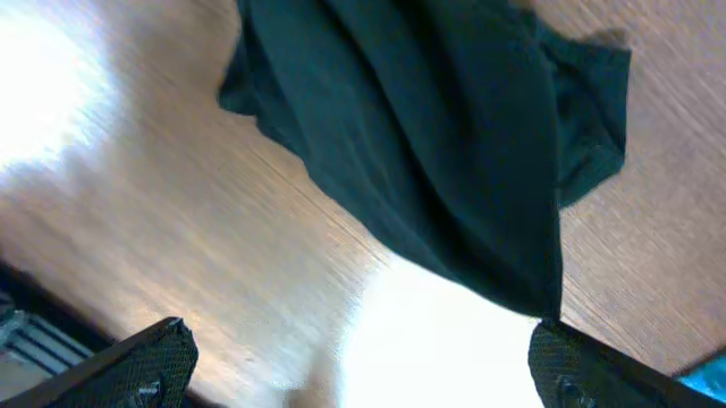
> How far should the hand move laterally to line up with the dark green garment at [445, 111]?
2.5 inches to the right
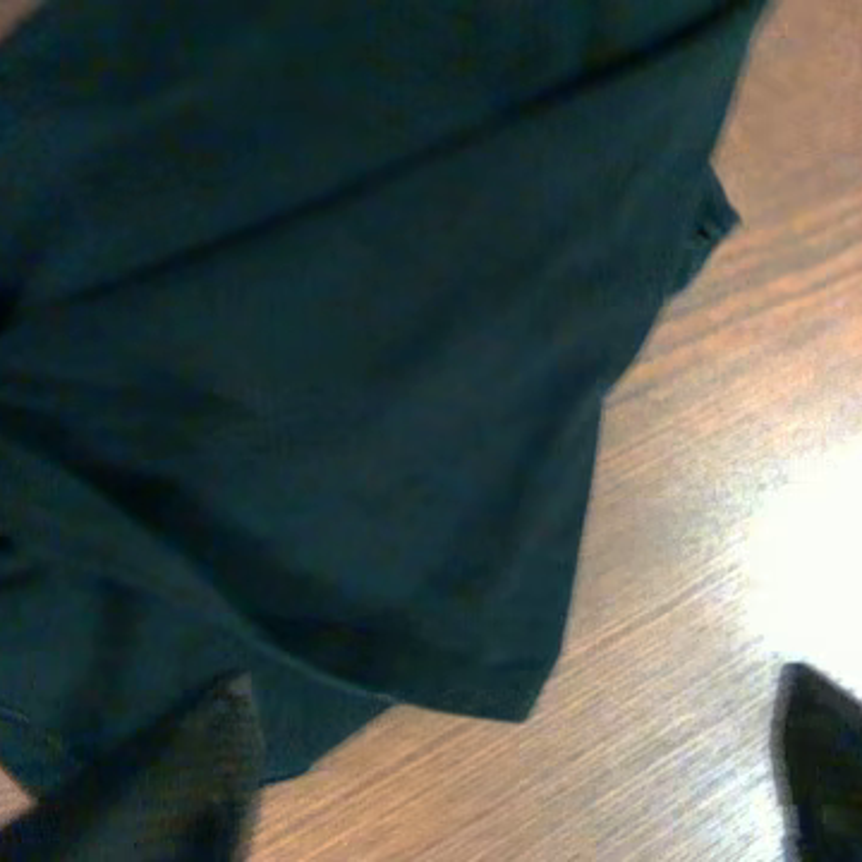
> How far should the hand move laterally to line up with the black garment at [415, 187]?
0.9 inches to the left
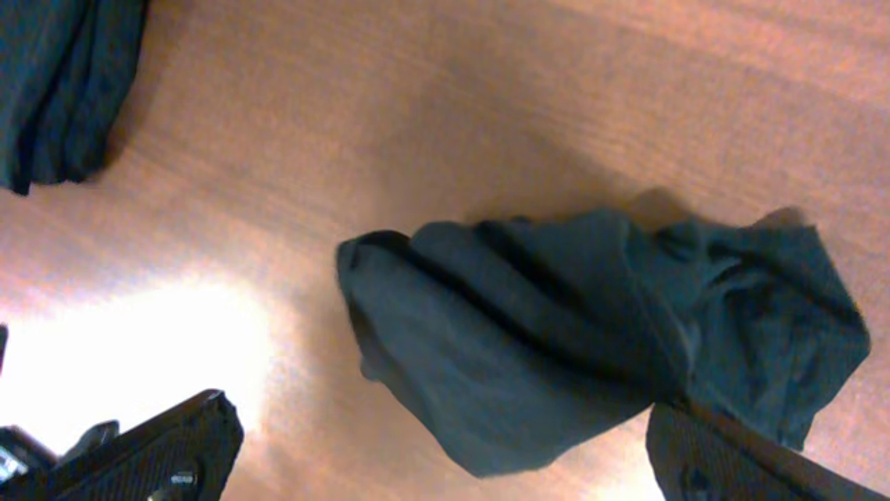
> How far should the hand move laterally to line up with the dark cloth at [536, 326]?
2.5 inches to the right
